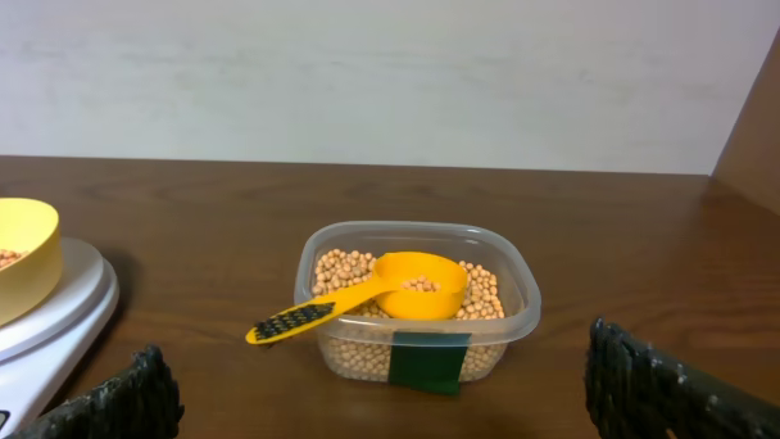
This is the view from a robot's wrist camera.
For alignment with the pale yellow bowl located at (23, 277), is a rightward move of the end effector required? No
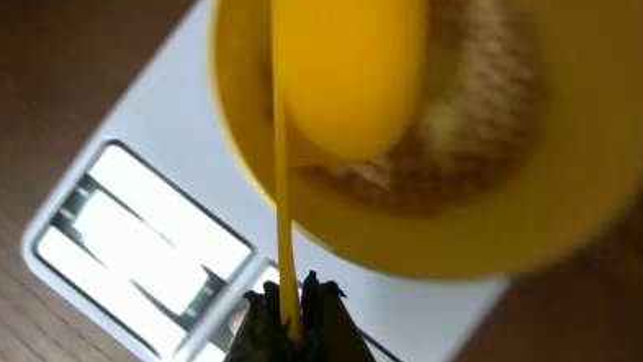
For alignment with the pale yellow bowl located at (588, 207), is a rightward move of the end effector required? Yes
